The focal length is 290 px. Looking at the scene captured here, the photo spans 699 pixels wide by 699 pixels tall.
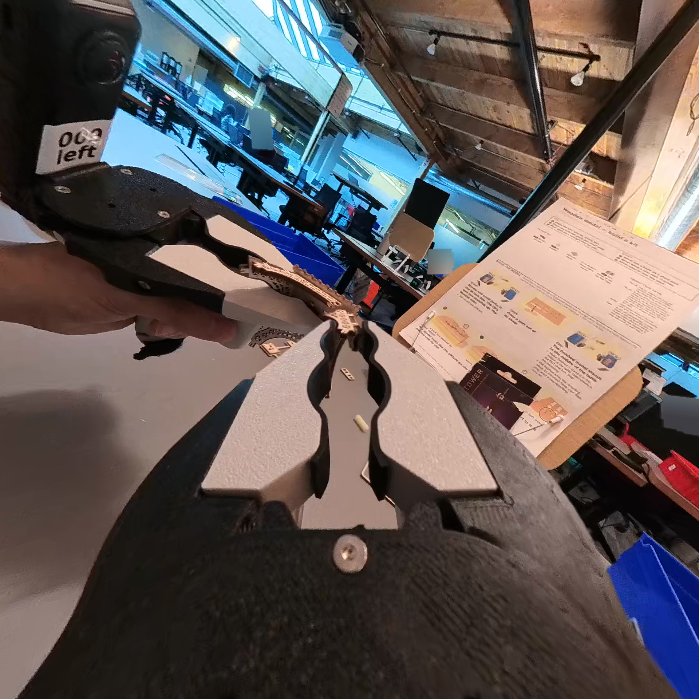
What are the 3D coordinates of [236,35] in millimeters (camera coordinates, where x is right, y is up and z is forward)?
(-1898, 5277, 4923)

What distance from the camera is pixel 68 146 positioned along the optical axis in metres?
0.14

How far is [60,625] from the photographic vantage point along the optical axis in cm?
15.2

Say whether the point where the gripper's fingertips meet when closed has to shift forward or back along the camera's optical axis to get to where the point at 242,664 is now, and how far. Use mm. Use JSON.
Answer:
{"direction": "back", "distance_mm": 114}

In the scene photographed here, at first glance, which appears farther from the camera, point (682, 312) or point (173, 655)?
point (682, 312)

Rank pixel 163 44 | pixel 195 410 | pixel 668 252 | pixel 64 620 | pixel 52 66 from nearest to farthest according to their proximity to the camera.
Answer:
pixel 52 66, pixel 64 620, pixel 195 410, pixel 668 252, pixel 163 44

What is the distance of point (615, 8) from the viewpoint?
8.019ft

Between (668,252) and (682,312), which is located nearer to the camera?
(682,312)

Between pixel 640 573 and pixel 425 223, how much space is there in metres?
1.99

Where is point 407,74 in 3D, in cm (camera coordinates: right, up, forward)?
(97.7, 465.3, 496.8)

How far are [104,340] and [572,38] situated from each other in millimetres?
4356

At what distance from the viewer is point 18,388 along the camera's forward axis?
0.747 ft

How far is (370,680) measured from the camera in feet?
0.12

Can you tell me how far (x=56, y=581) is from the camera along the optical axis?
16.2 centimetres

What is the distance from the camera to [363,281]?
120.29 inches

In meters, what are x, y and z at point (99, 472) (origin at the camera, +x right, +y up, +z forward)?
(-0.182, -0.090, 0.214)

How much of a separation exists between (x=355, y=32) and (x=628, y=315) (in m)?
5.68

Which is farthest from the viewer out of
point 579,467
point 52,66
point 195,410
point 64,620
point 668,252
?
point 579,467

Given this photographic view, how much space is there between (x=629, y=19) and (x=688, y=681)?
417.2cm

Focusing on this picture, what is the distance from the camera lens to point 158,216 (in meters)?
0.16

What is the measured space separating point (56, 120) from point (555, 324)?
59.0 cm

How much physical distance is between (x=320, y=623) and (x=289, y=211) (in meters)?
4.00

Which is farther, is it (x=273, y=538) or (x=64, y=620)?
(x=64, y=620)

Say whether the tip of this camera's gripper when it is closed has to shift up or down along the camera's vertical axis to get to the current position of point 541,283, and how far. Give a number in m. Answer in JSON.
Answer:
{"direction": "up", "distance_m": 0.103}

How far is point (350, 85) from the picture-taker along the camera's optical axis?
9.875 ft

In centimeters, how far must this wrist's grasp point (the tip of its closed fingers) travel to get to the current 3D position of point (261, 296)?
5.2

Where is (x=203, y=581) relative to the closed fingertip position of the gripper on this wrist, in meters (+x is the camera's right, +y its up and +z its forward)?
(-0.023, -0.051, -0.106)
